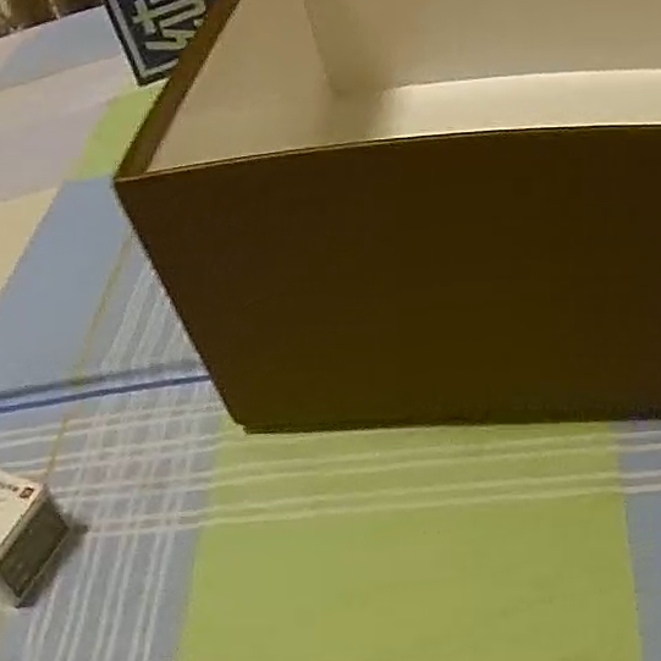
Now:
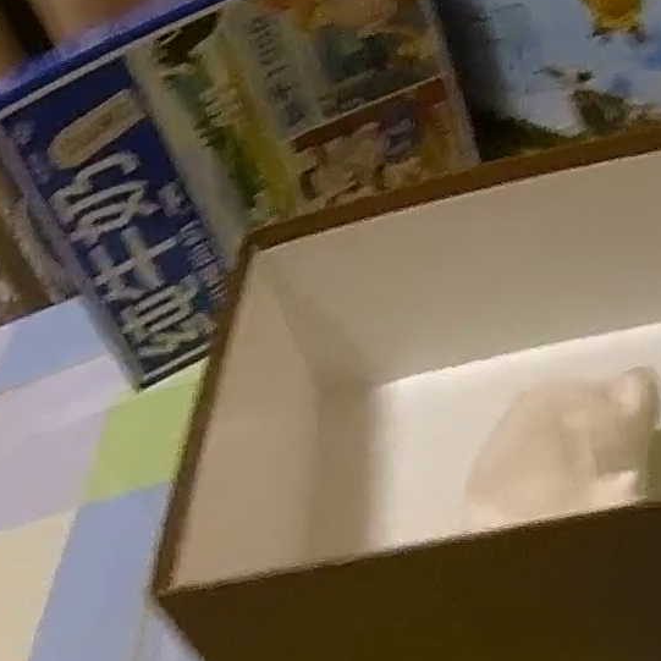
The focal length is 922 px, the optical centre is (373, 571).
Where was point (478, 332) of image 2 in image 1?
[502, 46]
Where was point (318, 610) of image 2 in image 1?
[294, 209]
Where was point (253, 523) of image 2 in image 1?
hidden
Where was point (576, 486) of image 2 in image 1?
hidden
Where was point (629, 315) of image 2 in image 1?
out of view
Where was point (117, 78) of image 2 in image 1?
out of view
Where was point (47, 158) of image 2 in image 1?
out of view
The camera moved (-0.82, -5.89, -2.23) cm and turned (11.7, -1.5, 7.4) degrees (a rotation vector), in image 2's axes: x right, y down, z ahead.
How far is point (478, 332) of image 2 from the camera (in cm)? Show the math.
Same point in image 1: (502, 46)
Lens distortion: too large to triangulate
Estimated depth ≈ 48.5 cm
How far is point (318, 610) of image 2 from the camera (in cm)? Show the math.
Same point in image 1: (294, 209)
Lens distortion: too large to triangulate
Estimated depth ≈ 28.3 cm
